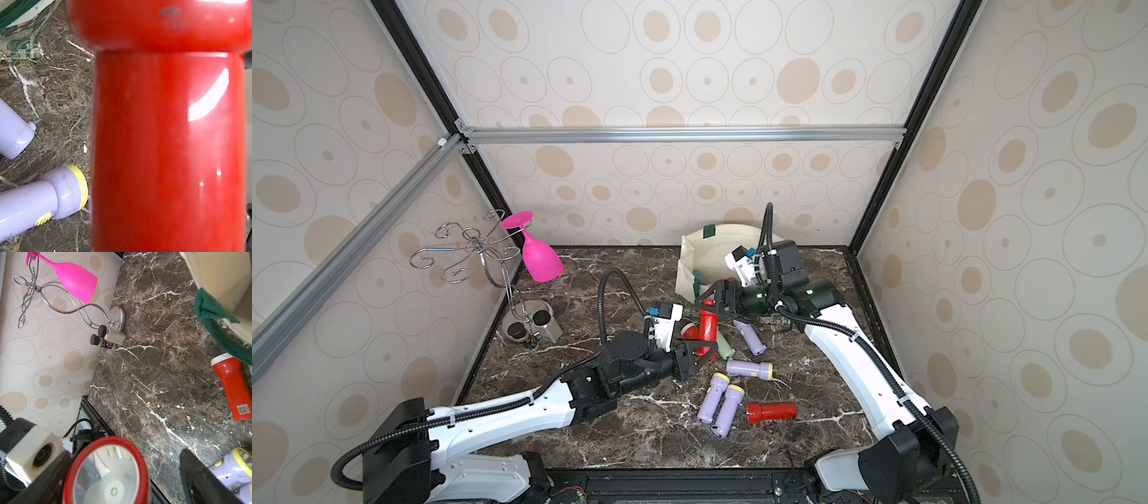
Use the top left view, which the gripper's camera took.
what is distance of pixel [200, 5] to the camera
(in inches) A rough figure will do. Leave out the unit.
2
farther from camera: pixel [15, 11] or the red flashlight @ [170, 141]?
pixel [15, 11]
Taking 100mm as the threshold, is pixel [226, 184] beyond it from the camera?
No.
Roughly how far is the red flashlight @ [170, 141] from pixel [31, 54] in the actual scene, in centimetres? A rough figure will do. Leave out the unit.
41
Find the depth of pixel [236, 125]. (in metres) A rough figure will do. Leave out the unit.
0.07
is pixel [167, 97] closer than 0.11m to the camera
Yes.
